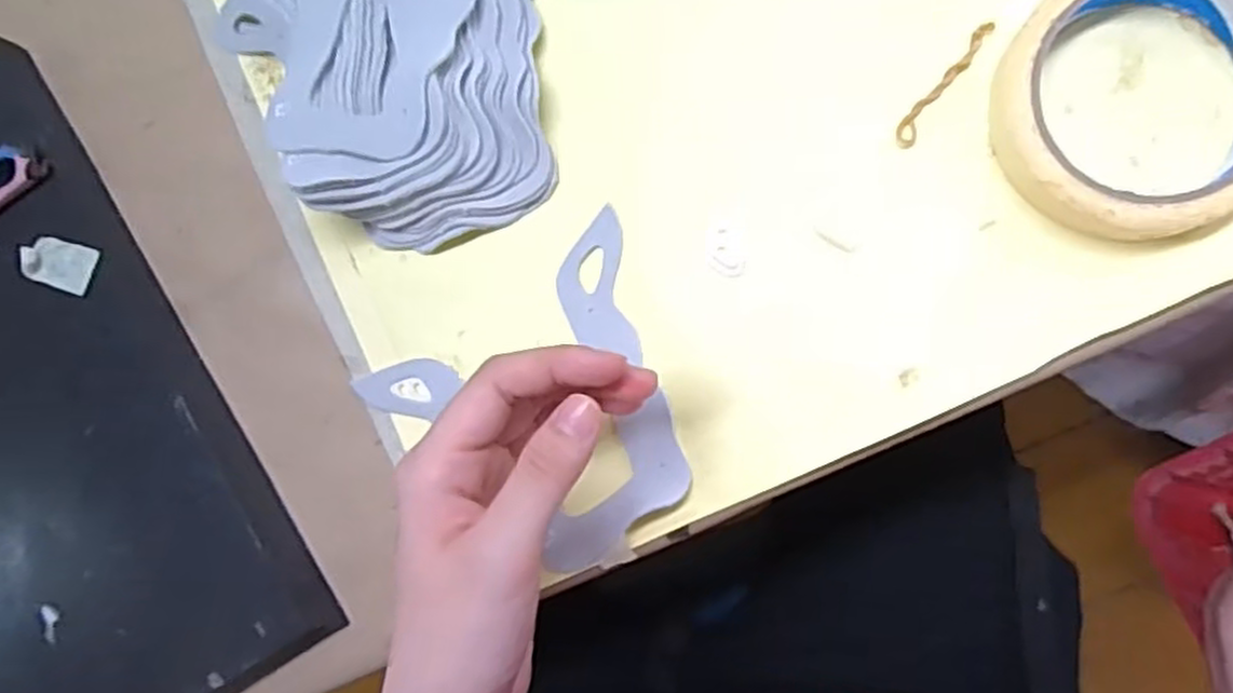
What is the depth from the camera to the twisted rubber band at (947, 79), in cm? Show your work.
Edge pixels: (990, 21), (899, 148)
Real size parallel to the image plane ≈ 6.0 cm
Size in the image = √((990 - 899)² + (148 - 21)²) = 156 px
Focal length ≈ 810 px
Depth = focal length × real size / size in the image = 810 × 6.0 / 156 = 31.2 cm
